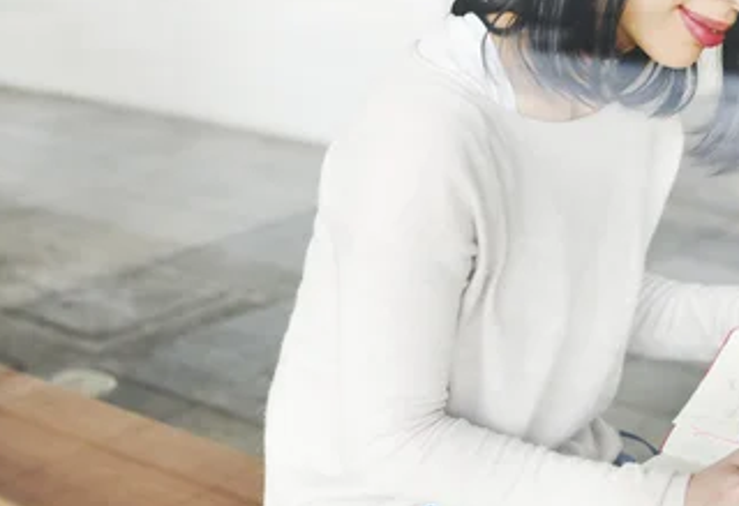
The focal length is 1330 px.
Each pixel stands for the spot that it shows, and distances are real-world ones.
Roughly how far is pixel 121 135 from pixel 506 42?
1380 millimetres

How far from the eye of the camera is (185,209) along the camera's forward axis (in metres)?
2.28

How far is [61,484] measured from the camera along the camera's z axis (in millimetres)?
1999

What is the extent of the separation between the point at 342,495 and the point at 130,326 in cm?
130

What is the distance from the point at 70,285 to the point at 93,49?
1.76 ft

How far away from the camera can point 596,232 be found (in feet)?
4.10

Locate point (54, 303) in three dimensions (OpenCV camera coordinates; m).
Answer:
(-0.64, 0.10, 2.70)

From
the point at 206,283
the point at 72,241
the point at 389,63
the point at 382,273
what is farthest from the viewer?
the point at 72,241

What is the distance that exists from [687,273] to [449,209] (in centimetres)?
34

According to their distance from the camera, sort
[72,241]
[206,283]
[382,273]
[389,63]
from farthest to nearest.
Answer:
[72,241], [206,283], [389,63], [382,273]

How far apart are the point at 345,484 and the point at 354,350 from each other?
0.55ft

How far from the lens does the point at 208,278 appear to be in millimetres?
2258

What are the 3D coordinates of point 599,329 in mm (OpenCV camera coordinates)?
(220, 73, 1279)

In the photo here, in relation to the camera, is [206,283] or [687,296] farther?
[206,283]

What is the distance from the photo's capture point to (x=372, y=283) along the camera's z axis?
114 centimetres

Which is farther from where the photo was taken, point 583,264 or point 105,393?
point 105,393

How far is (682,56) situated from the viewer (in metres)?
1.17

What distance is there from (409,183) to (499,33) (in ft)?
0.58

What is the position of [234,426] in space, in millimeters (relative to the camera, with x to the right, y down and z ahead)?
(-201, 258, 1987)

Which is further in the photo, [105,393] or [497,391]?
[105,393]

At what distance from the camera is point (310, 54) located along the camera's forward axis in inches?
65.7

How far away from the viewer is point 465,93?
3.86 feet

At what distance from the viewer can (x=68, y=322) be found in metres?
2.65
